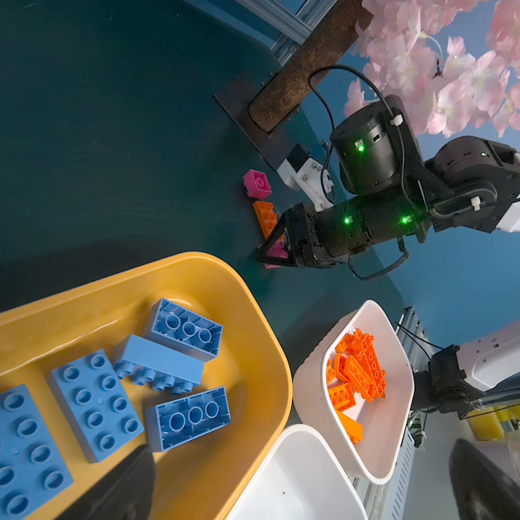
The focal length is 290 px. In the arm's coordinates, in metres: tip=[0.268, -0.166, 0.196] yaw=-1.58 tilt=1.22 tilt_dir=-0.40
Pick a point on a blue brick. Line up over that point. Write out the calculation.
Blue brick: at (92, 399)
Going straight down, the gripper lands at: (100, 480)
Error right in the picture ≈ -0.026 m
Error up in the picture ≈ 0.041 m
Picture right, in the arm's axes = (cos(yaw), sin(yaw)) = (cos(-1.58), sin(-1.58)) = (-0.009, -1.000)
Picture up, in the arm's axes = (-sin(yaw), cos(yaw)) = (1.000, -0.009)
Move = error right · picture right + error up · picture up = -0.026 · (-0.009, -1.000) + 0.041 · (1.000, -0.009) = (0.041, 0.026) m
New position = tip + move = (0.268, -0.166) + (0.041, 0.026) = (0.309, -0.140) m
Length of the move = √(0.041² + 0.026²) = 0.049 m
Lined up to begin with (within 0.02 m)? 0.049 ≥ 0.02, so no
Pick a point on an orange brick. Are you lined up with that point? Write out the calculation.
Orange brick: at (341, 394)
Going straight down, the gripper lands at: (100, 480)
Error right in the picture ≈ 0.274 m
Error up in the picture ≈ 0.101 m
Picture right, in the arm's axes = (cos(yaw), sin(yaw)) = (cos(-1.58), sin(-1.58)) = (-0.009, -1.000)
Picture up, in the arm's axes = (-sin(yaw), cos(yaw)) = (1.000, -0.009)
Move = error right · picture right + error up · picture up = 0.274 · (-0.009, -1.000) + 0.101 · (1.000, -0.009) = (0.099, -0.275) m
New position = tip + move = (0.268, -0.166) + (0.099, -0.275) = (0.367, -0.441) m
Length of the move = √(0.099² + (-0.275)²) = 0.292 m
Lined up (within 0.02 m)? 0.292 ≥ 0.02, so no
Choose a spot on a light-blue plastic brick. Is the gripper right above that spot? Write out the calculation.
Light-blue plastic brick: at (182, 419)
Going straight down, the gripper lands at: (100, 480)
Error right in the picture ≈ 0.041 m
Error up in the picture ≈ 0.038 m
Picture right, in the arm's axes = (cos(yaw), sin(yaw)) = (cos(-1.58), sin(-1.58)) = (-0.009, -1.000)
Picture up, in the arm's axes = (-sin(yaw), cos(yaw)) = (1.000, -0.009)
Move = error right · picture right + error up · picture up = 0.041 · (-0.009, -1.000) + 0.038 · (1.000, -0.009) = (0.038, -0.041) m
New position = tip + move = (0.268, -0.166) + (0.038, -0.041) = (0.306, -0.207) m
Length of the move = √(0.038² + (-0.041)²) = 0.056 m
Lined up (within 0.02 m)? 0.056 ≥ 0.02, so no
